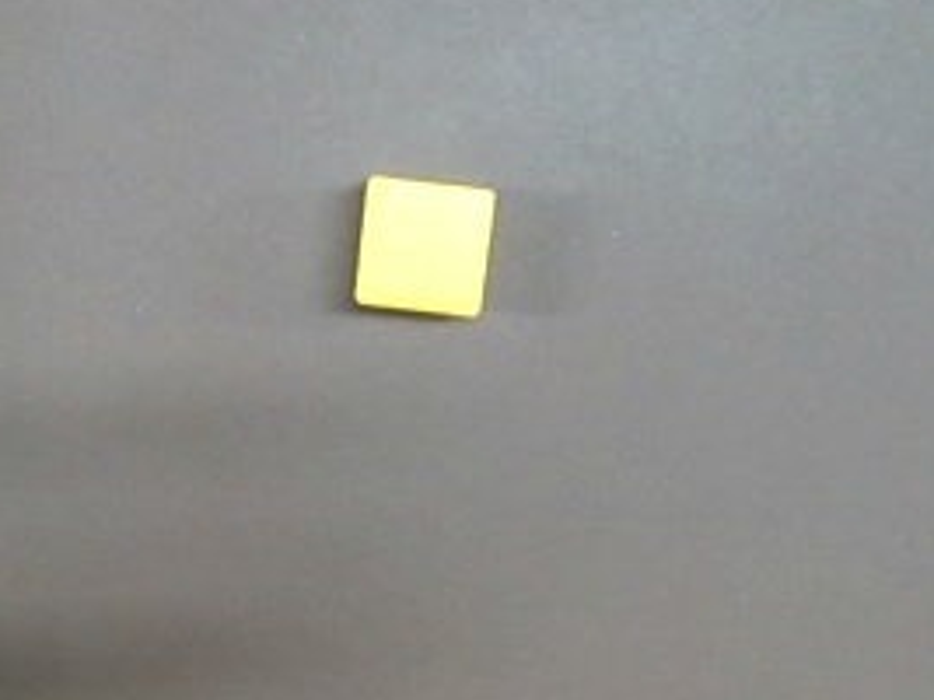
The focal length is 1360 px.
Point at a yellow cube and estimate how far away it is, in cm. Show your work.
Location: (425, 236)
Edge pixels: (417, 313), (431, 184)
Size in the image = √((431 − 417)² + (313 − 184)²) = 130 px
Physical size ≈ 5.0 cm
Distance from the camera = focal length × physical size / size in the image = 1360 × 5.0 / 130 = 52.3 cm
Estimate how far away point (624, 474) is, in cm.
59.7
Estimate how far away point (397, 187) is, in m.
0.531
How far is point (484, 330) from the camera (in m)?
0.583
